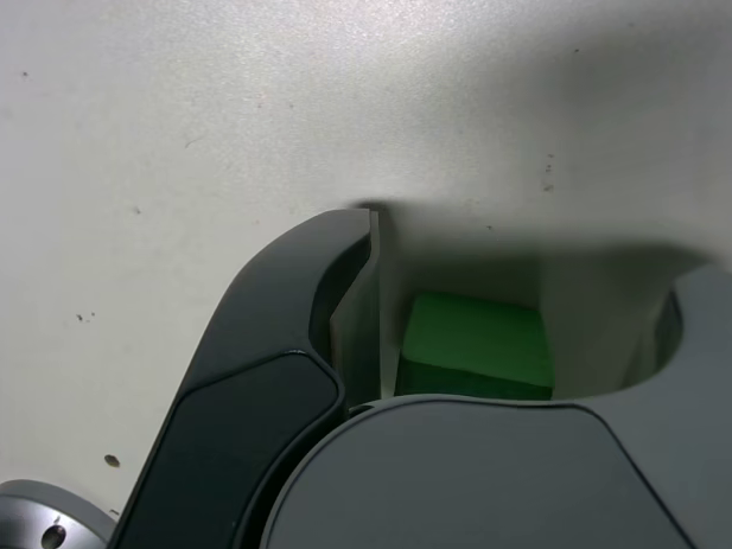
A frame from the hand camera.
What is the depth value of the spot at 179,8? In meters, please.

0.129 meters

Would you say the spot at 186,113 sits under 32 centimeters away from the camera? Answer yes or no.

yes

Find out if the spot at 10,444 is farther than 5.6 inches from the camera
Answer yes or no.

yes

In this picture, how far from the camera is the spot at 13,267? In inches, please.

7.6 inches

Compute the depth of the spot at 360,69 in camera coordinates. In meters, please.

0.125 meters

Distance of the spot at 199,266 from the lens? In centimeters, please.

16.8 centimeters

